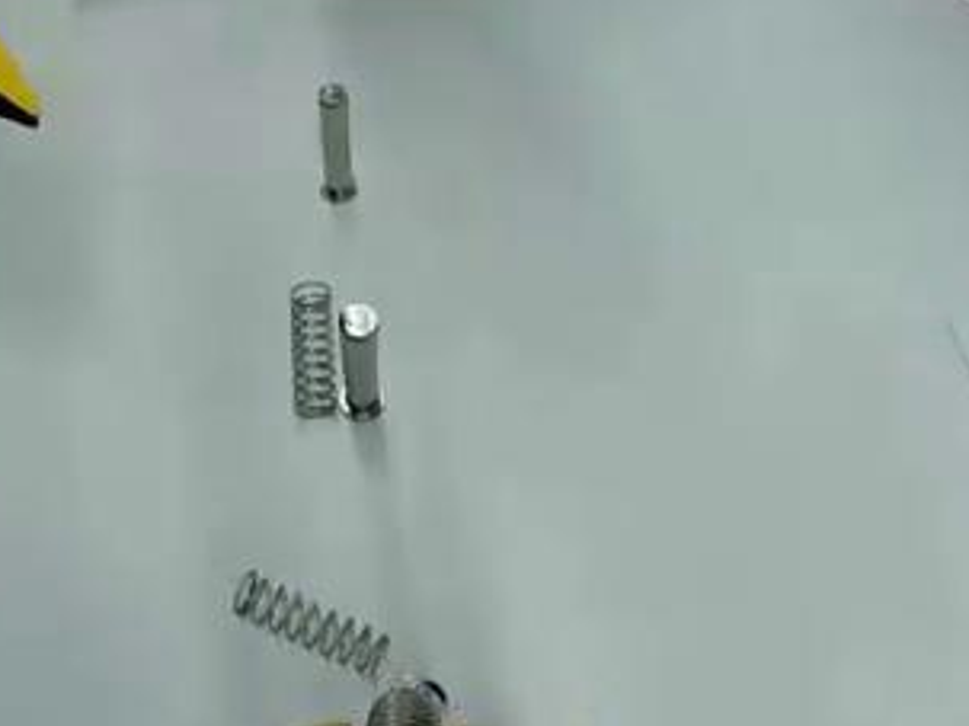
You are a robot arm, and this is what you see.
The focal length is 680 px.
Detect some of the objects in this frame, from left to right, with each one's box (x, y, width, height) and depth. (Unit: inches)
1. silver metal pin: [317, 83, 41, 122], 11.1 in
2. silver metal pin: [339, 304, 45, 115], 7.7 in

